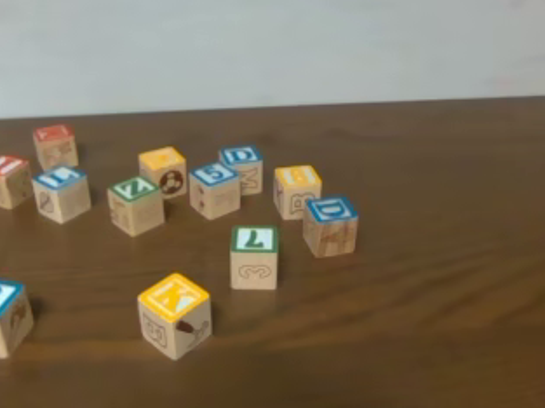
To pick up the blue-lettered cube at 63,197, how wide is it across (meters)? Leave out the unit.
0.040
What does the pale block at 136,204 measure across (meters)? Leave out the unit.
0.038
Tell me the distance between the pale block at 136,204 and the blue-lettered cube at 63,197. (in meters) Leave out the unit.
0.061
